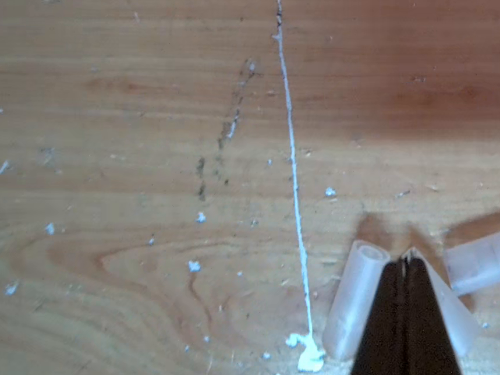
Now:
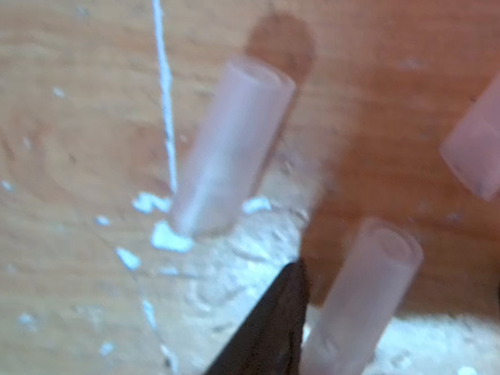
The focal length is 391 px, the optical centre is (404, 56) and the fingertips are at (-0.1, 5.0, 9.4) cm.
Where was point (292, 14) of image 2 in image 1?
[375, 210]
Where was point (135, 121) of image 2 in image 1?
[286, 286]
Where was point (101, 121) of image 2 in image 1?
[265, 289]
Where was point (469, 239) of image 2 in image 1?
[496, 340]
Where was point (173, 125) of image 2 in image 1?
[309, 286]
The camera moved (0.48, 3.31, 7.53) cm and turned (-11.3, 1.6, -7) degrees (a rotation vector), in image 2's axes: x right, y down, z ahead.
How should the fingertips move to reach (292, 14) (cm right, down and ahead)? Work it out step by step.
In image 1: (375, 210)
Lens distortion: small, but non-square pixels can throw off triangulation
Depth by eye: about 9.2 cm
Right of the camera = (x - centre x) * depth / focal length = (292 - 404) * 9.2 / 391 = -2.6 cm
Down from the camera = (y - centre y) * depth / focal length = (14 - 56) * 9.2 / 391 = -1.0 cm
From the fingertips = (right, down, depth) - fingertips = (-2.6, -1.0, 9.2) - (-0.1, 5.0, 9.4) = (-2.5, -6.0, -0.2) cm
Between the fingers? no
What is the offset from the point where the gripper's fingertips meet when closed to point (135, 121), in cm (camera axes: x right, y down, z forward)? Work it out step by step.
In image 1: (286, 286)
Lens distortion: small
With the camera's turn undone = (286, 286) rotated by (11.3, -1.6, 7) degrees = (264, 179)
Parallax in x = 264 - 135 = 129 px
Pixels from centre = 264 - 404 = -140 px
Depth = (focal length * move right - pixels from centre * move ahead) / parallax = (391 * 0.48 - (-140) * 7.53) / 129 = (187.68 - (-1054.2)) / 129 = 1241.88 / 129 = 9.6 cm
Right of the camera = (x - centre x) * depth / focal length = (135 - 404) * 9.6 / 391 = -6.6 cm
Down from the camera = (y - centre y) * depth / focal length = (121 - 56) * 9.6 / 391 = 1.6 cm
From the fingertips = (right, down, depth) - fingertips = (-6.6, 1.6, 9.6) - (-0.1, 5.0, 9.4) = (-6.5, -3.4, 0.2) cm
Between the fingers? no
